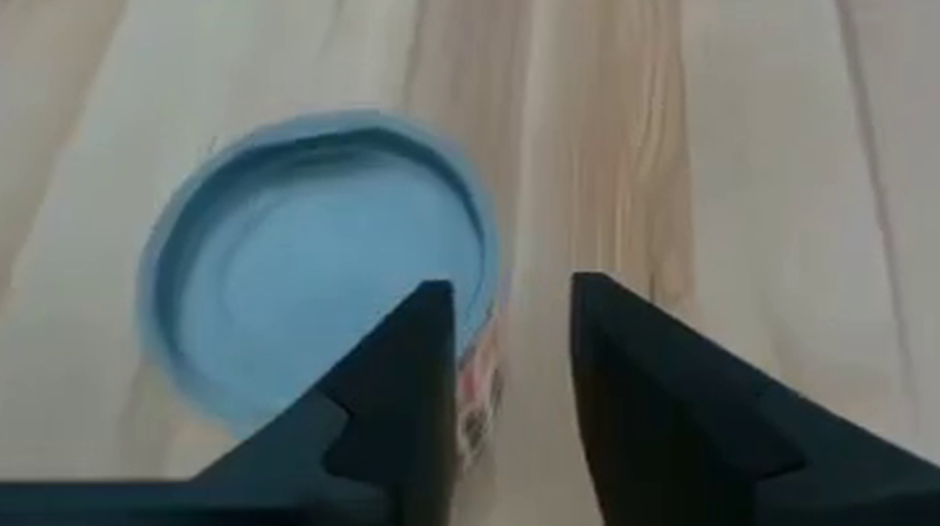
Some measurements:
The horizontal offset in the image from the tool tip to the whitish-grey lid is 2.9 centimeters to the left.
The forward distance from the fingertips along the tool axis to the whitish-grey lid is 5.0 centimeters.
